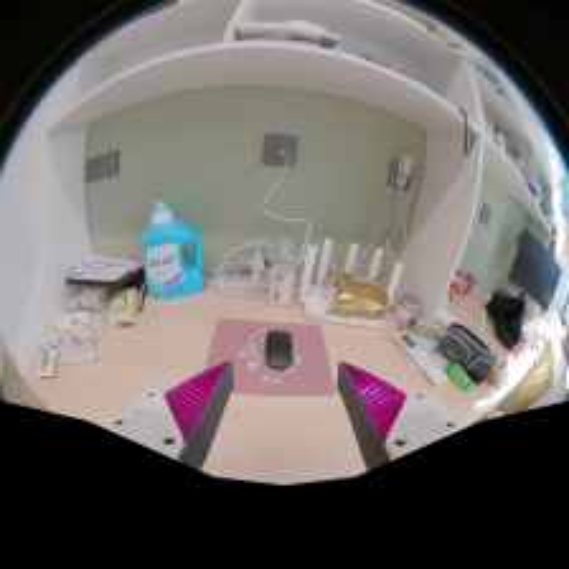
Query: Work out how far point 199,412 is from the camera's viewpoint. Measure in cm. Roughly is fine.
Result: 9 centimeters
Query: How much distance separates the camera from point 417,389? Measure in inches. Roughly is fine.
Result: 16 inches
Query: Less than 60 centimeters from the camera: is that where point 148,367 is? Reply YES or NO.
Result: YES
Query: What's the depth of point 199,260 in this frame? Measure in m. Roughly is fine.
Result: 0.60 meters
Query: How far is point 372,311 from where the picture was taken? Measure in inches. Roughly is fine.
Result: 21 inches
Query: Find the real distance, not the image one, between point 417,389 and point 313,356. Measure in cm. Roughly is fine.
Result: 27 centimeters
